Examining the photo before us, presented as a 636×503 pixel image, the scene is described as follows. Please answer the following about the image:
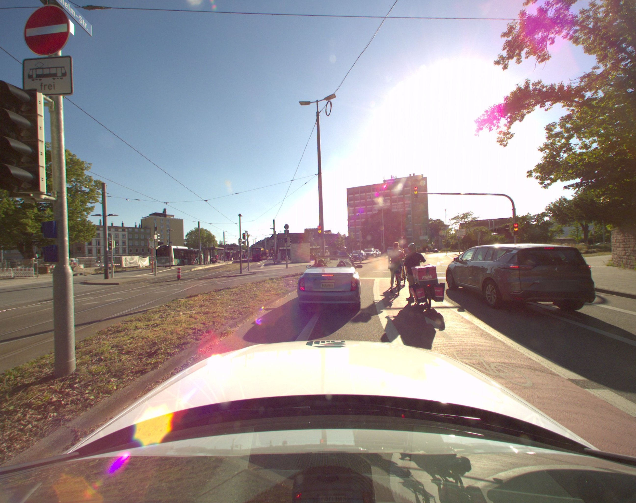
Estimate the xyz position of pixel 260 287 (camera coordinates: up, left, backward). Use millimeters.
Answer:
(-1441, 2406, -9214)

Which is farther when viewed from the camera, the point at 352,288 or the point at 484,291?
the point at 484,291

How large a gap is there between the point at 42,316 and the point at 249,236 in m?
15.7

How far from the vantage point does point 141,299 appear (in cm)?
907

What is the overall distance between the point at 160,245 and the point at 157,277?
3260 mm

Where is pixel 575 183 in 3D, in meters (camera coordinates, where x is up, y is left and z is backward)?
(3.74, -14.41, -13.55)

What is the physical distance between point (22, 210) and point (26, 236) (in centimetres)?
455

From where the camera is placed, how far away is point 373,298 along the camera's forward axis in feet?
25.2

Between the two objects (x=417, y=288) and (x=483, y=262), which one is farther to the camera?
(x=483, y=262)

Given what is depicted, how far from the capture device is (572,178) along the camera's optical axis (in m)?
13.2

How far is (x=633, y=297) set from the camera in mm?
7143

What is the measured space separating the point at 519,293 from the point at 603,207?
42.7 feet

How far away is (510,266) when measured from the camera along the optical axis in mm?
5638

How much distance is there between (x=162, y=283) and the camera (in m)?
14.5

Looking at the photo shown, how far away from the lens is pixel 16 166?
2.74m

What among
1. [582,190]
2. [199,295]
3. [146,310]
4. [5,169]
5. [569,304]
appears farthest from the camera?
[582,190]

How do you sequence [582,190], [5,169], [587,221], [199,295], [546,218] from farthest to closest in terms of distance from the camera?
[546,218] > [587,221] > [582,190] > [199,295] > [5,169]

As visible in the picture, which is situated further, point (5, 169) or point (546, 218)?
point (546, 218)

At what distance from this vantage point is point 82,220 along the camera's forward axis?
136ft

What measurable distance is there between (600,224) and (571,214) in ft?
5.96

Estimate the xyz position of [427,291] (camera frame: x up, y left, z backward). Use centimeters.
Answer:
(-105, -271, -616)

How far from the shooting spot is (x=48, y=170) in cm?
258

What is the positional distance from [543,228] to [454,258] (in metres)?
90.6
